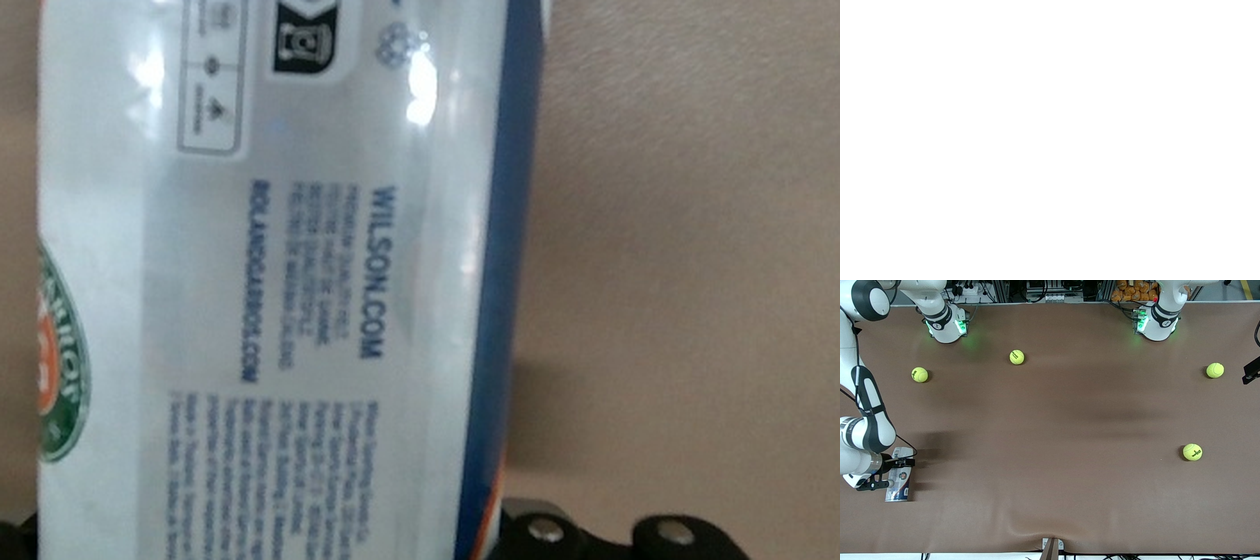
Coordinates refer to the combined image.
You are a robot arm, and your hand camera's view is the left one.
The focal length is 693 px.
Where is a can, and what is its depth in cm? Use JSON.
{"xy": [286, 213], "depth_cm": 7.6}
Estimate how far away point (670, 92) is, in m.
0.143
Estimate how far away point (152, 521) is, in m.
0.082
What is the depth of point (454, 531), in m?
0.089
